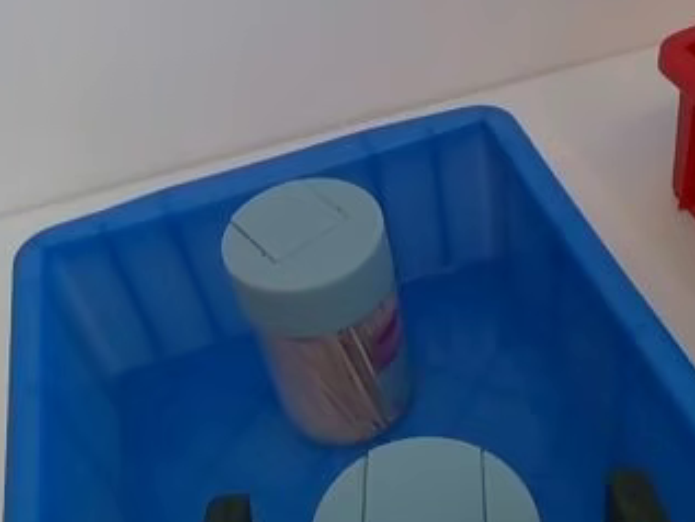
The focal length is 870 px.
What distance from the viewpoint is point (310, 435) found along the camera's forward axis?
0.941 feet

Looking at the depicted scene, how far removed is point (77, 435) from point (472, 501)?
0.423 ft

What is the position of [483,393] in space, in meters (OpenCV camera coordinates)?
(0.047, 0.045, 0.297)

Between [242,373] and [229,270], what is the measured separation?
8.5 centimetres

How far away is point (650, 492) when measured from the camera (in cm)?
17.2

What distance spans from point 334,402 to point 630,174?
189 mm

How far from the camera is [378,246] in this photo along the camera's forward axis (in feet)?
0.795

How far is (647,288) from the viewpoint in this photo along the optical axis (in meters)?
0.328

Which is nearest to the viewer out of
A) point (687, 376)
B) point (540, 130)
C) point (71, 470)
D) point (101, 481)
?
point (687, 376)

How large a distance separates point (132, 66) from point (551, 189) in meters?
0.203

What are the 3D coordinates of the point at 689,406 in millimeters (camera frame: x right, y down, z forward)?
(82, 35, 204)

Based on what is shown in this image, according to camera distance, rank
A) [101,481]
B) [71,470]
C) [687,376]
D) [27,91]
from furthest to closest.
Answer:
[27,91]
[101,481]
[71,470]
[687,376]

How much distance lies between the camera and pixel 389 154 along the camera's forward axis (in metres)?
0.298

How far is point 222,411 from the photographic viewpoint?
0.308 metres

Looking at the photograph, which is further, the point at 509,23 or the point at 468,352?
the point at 509,23

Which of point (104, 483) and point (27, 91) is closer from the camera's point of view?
point (104, 483)

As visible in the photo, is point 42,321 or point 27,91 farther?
point 27,91

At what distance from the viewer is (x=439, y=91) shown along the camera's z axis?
43.1 centimetres

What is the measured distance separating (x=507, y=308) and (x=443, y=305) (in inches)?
0.94

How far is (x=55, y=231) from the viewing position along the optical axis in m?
0.287

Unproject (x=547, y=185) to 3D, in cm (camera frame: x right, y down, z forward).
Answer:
(6.4, -2.4, 27.2)

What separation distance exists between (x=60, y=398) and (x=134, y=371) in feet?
0.238

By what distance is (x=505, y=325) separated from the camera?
12.44 inches
